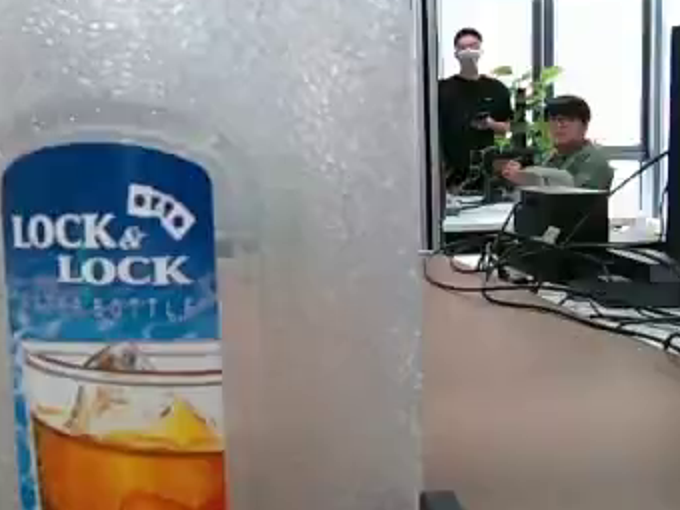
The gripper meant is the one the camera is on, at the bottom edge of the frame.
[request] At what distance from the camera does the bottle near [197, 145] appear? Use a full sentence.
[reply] The bottle has a depth from the camera of 11.6 cm.
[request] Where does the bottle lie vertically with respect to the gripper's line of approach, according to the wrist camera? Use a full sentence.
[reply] The TCP, moving up or down in the tool frame to center on the bottle, needs to go 7.1 cm up.
